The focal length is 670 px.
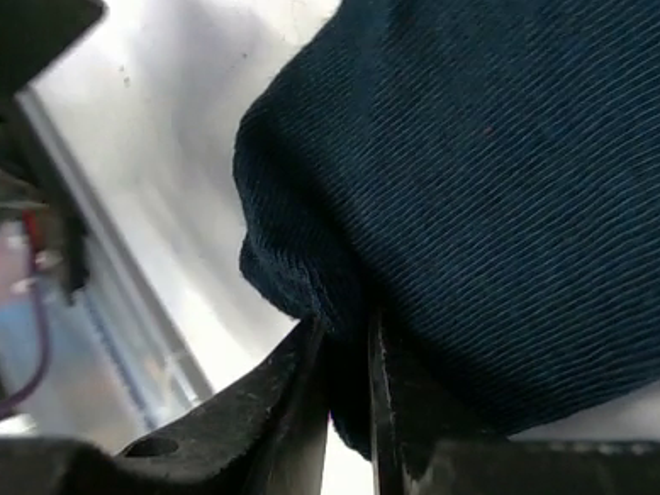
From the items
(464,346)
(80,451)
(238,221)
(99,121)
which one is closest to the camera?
(80,451)

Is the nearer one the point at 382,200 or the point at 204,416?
the point at 204,416

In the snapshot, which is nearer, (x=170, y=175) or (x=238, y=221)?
(x=238, y=221)

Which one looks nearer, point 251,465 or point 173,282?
point 251,465

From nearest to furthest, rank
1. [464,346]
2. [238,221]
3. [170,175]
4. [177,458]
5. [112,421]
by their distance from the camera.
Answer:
[177,458]
[464,346]
[238,221]
[170,175]
[112,421]

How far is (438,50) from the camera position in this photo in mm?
105

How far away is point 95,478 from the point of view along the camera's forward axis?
0.040 meters

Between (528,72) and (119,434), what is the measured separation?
0.375 m

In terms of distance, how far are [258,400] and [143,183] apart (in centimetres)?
19.1

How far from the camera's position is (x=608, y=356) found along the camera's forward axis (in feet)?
0.313

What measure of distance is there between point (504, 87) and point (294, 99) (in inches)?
1.94

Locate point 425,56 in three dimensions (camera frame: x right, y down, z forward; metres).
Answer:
(0.015, -0.031, 0.107)

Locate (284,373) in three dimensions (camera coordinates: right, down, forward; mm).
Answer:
(-7, 20, 105)

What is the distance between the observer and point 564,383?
10.3 cm

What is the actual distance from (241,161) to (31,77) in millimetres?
67

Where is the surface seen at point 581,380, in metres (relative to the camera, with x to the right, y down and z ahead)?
(0.039, 0.021, 0.101)

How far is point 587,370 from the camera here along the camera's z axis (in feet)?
0.325

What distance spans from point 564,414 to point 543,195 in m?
0.036

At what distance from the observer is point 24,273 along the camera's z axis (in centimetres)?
48.1

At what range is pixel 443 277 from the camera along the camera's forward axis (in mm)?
113

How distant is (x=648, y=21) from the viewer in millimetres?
79

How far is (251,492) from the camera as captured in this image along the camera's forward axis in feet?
0.226
